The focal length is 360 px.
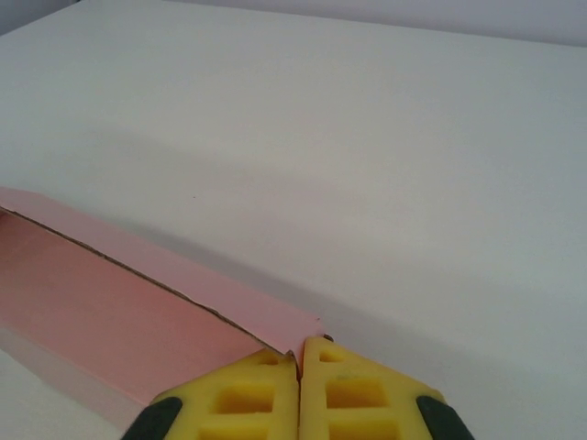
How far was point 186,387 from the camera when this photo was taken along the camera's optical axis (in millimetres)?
68

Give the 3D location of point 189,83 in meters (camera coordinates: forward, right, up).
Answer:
(0.417, -0.124, 0.159)

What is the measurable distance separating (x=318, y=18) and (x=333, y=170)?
1.121 ft

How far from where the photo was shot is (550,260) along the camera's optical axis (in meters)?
0.24

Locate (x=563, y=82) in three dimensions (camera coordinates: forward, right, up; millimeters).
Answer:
(390, 295, 150)

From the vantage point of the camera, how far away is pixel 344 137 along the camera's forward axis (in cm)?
33.8

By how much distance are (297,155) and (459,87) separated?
0.684 feet

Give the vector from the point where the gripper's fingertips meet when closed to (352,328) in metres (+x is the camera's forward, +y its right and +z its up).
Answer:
(0.121, 0.033, -0.030)

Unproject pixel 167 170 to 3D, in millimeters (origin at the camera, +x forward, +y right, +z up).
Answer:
(315, -113, 43)

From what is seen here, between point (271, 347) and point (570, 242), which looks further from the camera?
point (570, 242)

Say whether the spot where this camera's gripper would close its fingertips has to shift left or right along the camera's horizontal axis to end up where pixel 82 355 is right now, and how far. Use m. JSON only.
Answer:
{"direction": "left", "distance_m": 0.085}

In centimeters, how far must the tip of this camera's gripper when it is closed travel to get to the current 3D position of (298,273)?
14.8

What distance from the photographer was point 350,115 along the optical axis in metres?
0.36

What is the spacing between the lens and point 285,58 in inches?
17.76

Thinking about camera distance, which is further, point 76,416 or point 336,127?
point 336,127

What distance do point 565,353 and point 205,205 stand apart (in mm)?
255

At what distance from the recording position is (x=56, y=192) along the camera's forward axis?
0.30 meters

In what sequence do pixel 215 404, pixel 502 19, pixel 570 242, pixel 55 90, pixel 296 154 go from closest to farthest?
pixel 215 404 < pixel 570 242 < pixel 296 154 < pixel 55 90 < pixel 502 19

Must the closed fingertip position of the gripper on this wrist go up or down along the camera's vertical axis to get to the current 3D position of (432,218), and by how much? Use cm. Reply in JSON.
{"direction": "up", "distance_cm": 3.6}

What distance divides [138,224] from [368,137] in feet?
0.70

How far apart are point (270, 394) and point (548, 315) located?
0.712 feet

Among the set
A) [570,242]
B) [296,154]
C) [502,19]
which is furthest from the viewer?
[502,19]

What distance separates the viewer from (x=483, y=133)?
13.21 inches

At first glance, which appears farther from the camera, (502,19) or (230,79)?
(502,19)

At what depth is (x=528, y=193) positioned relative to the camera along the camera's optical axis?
0.927 ft

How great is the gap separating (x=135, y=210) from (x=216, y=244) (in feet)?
0.26

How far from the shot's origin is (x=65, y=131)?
0.36m
